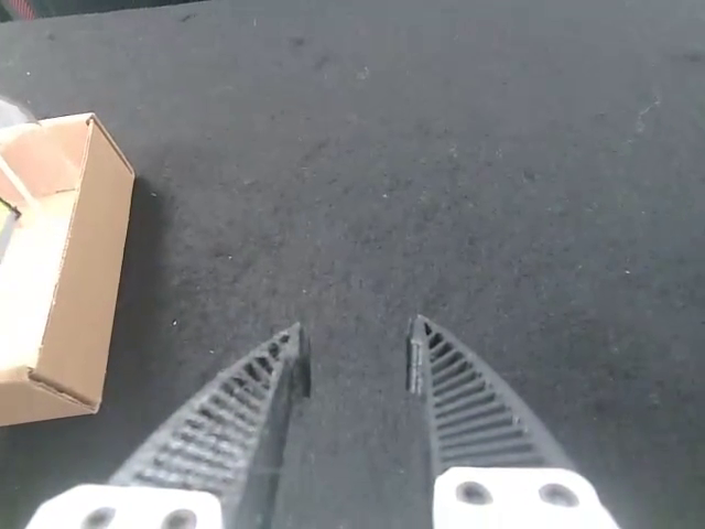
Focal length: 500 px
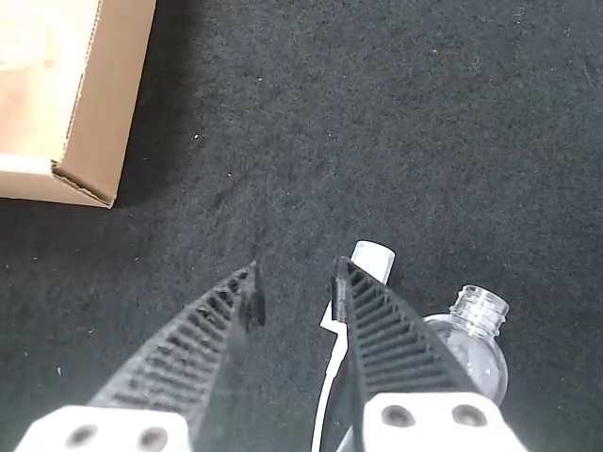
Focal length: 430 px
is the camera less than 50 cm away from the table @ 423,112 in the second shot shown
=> Yes
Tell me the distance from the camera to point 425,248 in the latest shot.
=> Point 425,248 in the latest shot has a depth from the camera of 20.3 cm.
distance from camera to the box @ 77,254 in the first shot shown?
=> The box @ 77,254 in the first shot shown sits 23.4 cm from the camera.
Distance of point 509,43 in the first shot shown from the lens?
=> Seen from the camera, point 509,43 in the first shot shown lies at a depth of 31.7 cm.
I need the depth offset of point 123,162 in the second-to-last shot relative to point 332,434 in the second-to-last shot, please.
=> Point 123,162 in the second-to-last shot is more remote from the camera than point 332,434 in the second-to-last shot by 7.9 cm.
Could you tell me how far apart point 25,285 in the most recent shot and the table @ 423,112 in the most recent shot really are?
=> The direct distance between point 25,285 in the most recent shot and the table @ 423,112 in the most recent shot works out to 21.6 cm.
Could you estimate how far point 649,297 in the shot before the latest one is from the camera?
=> The picture puts point 649,297 in the shot before the latest one at a depth of 22.6 cm.
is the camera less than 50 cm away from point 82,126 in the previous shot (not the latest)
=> Yes
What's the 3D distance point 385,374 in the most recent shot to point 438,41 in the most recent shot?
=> Measured in 3D, the distance from point 385,374 in the most recent shot to point 438,41 in the most recent shot is 19.9 cm.
